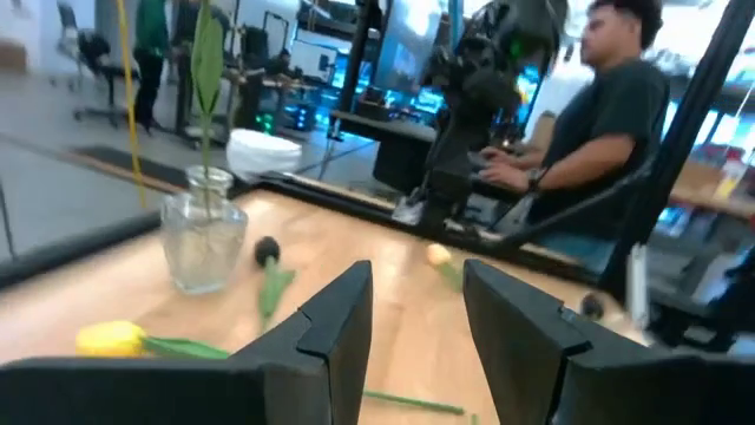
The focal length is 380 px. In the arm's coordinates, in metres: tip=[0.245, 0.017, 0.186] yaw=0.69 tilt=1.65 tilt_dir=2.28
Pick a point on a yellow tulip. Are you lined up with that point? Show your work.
Yellow tulip: pixel (106, 340)
Spot straight below the gripper: below the image
Offset right in the image ≈ -0.176 m
Offset up in the image ≈ 0.147 m
Image right, in the arm's axes = (cos(yaw), sin(yaw)) = (cos(0.69), sin(0.69)) = (0.771, 0.637)
Image up, in the arm's axes = (-sin(yaw), cos(yaw)) = (-0.637, 0.771)
Move = offset right * image right + offset up * image up = -0.176 * (0.771, 0.637) + 0.147 * (-0.637, 0.771) = (-0.229, 0.001) m
Goal = tip + move = (0.245, 0.017) + (-0.229, 0.001) = (0.016, 0.018) m
Distance to move = sqrt((-0.229)^2 + 0.001^2) = 0.229 m
Lined up (within 0.02 m)? 0.229 >= 0.02, so no
